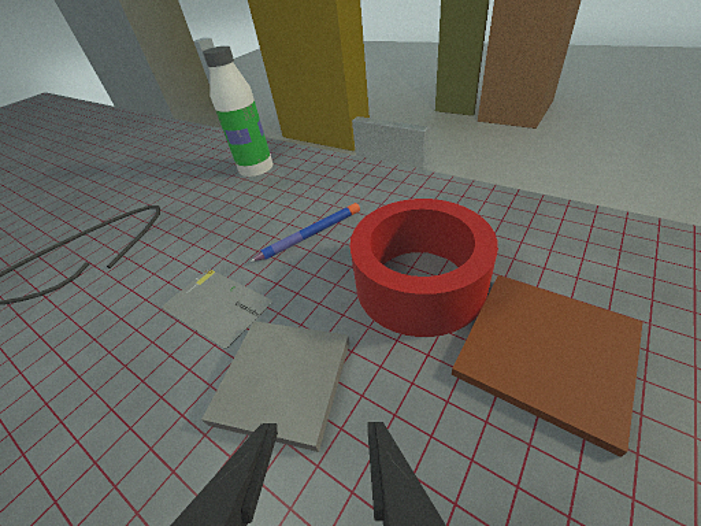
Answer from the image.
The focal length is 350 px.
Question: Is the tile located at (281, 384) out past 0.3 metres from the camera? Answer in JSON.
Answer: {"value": false}

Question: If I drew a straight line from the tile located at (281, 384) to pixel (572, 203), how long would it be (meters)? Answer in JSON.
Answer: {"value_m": 0.319}

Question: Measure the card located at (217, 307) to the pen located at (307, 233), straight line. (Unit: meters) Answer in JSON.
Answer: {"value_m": 0.109}

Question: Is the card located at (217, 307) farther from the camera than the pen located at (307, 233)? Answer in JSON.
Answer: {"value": false}

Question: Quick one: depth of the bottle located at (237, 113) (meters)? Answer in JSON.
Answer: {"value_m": 0.401}

